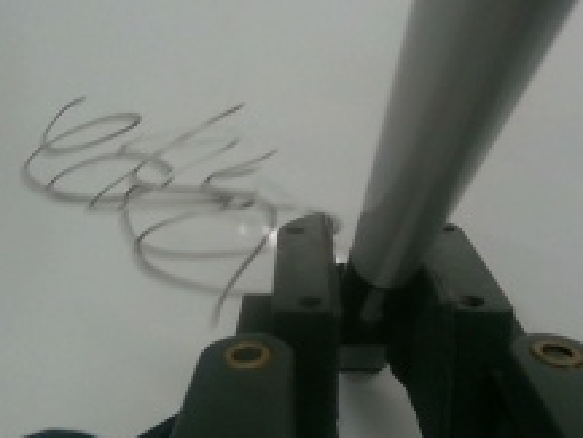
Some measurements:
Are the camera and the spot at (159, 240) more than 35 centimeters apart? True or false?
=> false
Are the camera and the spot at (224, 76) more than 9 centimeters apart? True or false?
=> true
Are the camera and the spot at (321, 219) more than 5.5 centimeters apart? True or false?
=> true
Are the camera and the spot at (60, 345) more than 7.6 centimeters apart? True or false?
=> true
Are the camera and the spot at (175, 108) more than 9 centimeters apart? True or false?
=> true
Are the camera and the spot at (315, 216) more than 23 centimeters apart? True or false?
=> false
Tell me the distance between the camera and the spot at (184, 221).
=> ~14.7 centimeters
